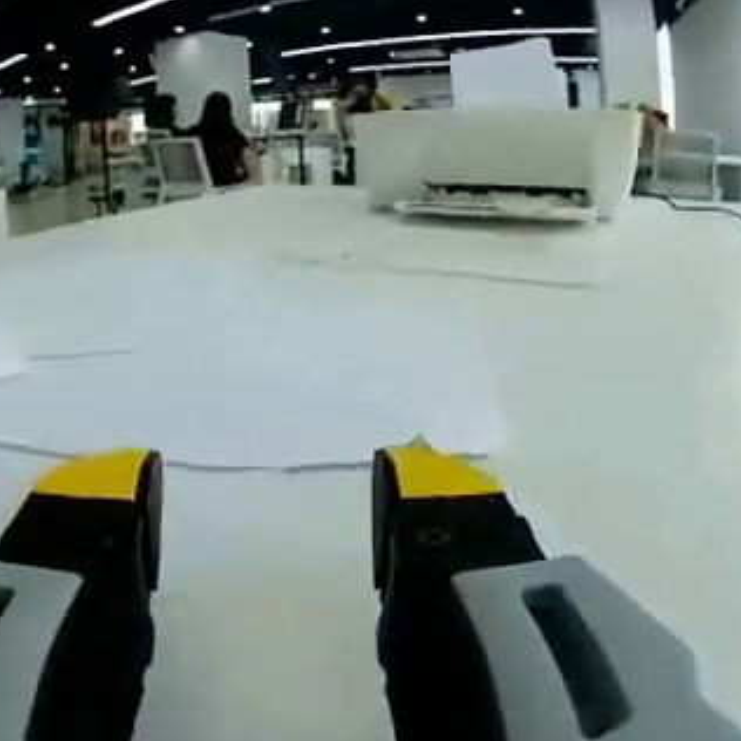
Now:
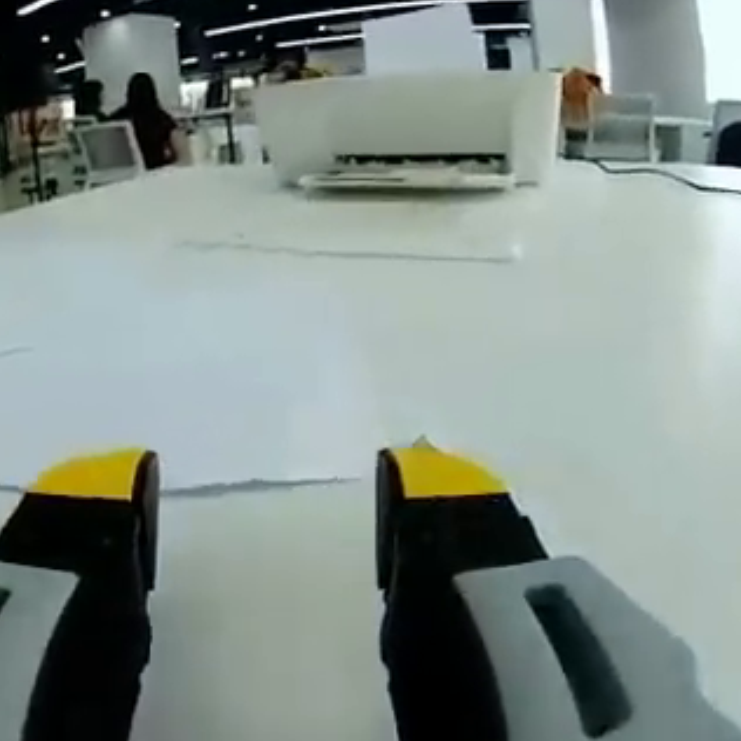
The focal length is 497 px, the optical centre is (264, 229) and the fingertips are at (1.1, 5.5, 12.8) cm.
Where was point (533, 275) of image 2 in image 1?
[601, 305]
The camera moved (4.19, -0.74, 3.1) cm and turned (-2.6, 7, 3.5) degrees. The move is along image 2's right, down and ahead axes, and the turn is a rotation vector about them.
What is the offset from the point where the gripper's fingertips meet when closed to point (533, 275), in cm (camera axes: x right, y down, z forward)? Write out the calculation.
Same point in image 1: (601, 305)
Lens distortion: too large to triangulate
Estimated depth ≈ 28.6 cm
Right of the camera ≈ 17.4 cm
Down from the camera ≈ 2.9 cm
Offset = (right, down, depth) - fingertips = (17.4, 2.9, 28.6) - (1.1, 5.5, 12.8) = (16.3, -2.6, 15.8) cm
Would closing now pinch that exact spot? no
